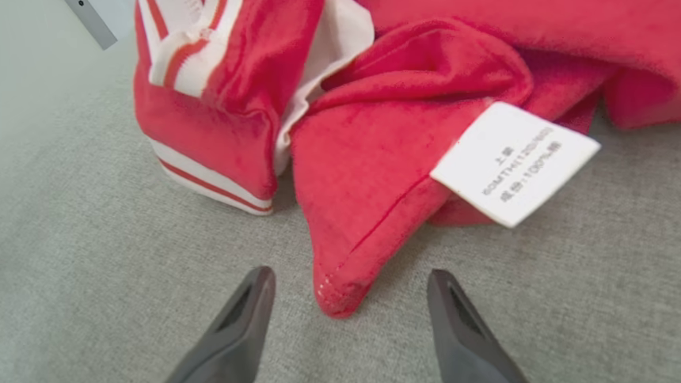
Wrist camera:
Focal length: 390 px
Estimate how far from the lens pixel column 474, row 72 is.
Answer: roughly 12.0 cm
Find the distance between pixel column 439, row 177 and the camera.
Answer: roughly 11.1 cm
How far back from the lens is pixel column 131, row 158?
Answer: roughly 21.9 cm
Is pixel column 563, row 274 nearer the camera than pixel column 318, row 115, or is it the reverse?
Answer: pixel column 563, row 274
Quick check: how far is pixel column 469, row 161 from pixel column 318, row 115?
Answer: roughly 5.8 cm
Work out how far pixel column 469, row 161 is from the camera's viewpoint.
Answer: roughly 10.9 cm
Is pixel column 360, row 214 less than 6 cm out from the lens? Return a boolean.
Answer: false
Could you work out the distance between pixel column 474, row 72 and pixel column 131, row 158?
Answer: roughly 18.3 cm
